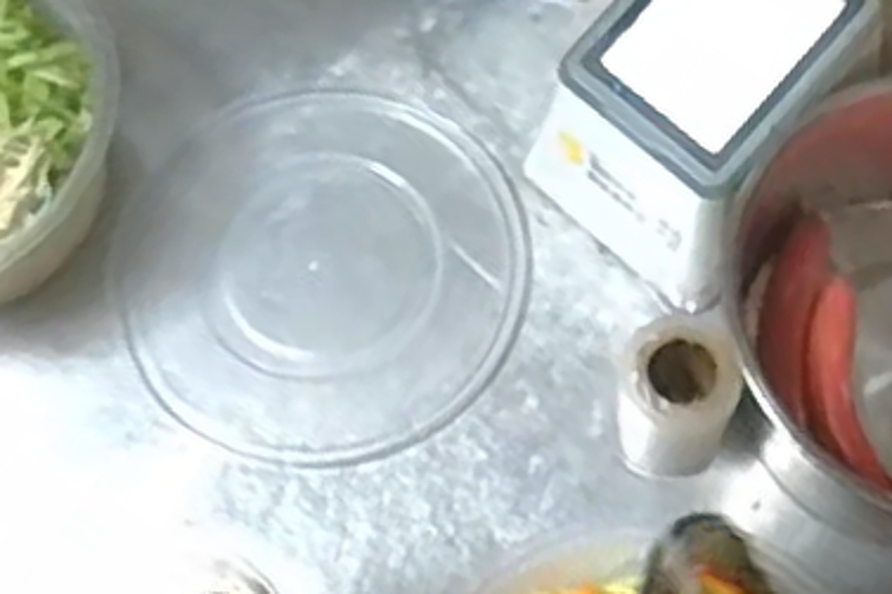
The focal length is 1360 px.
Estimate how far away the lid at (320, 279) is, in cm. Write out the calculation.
Edge pixels: (107, 272), (532, 272)
Actual span ≈ 17.7 cm
Span in the image = 532 - 107 = 425 px
Depth = focal length * actual span / span in the image = 1360 * 17.7 / 425 = 56.6 cm
